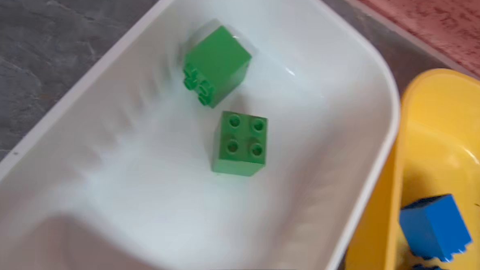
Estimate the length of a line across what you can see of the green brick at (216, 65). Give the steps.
True size ~ 4.8 cm
Edges: (190, 89), (240, 44)
Size in pixels = sqrt((240 - 190)**2 + (89 - 44)**2) = 67 px
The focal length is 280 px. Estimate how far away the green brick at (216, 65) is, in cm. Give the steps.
Depth = focal length * true size / size in pixels = 280 * 4.8 / 67 = 20.1 cm
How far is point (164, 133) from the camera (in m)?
0.208
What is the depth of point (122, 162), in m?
0.196
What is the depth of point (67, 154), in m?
0.156
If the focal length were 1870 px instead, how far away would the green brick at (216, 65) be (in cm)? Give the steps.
Depth = focal length * true size / size in pixels = 1870 * 4.8 / 67 = 134.0 cm
